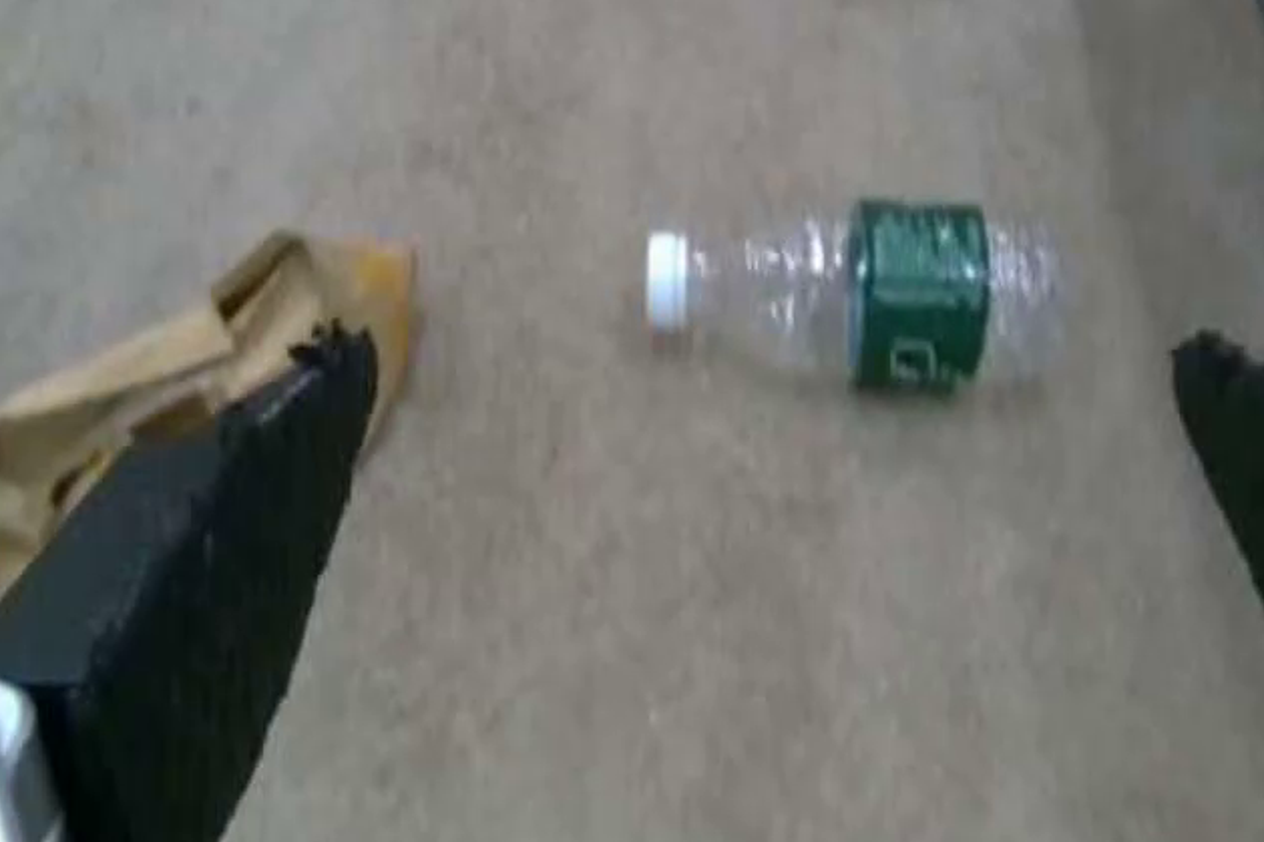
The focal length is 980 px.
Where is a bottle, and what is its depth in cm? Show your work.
Pixel: (881, 298)
Opposite edges: (647, 279), (1060, 306)
Span in the image = √((1060 - 647)² + (306 - 279)²) = 414 px
Real span ≈ 17.2 cm
Distance = focal length × real span / span in the image = 980 × 17.2 / 414 = 40.7 cm
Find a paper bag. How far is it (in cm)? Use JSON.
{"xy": [25, 459], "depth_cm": 33.1}
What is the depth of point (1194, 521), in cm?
40.8
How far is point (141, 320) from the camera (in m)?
0.433
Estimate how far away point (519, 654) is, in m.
0.360
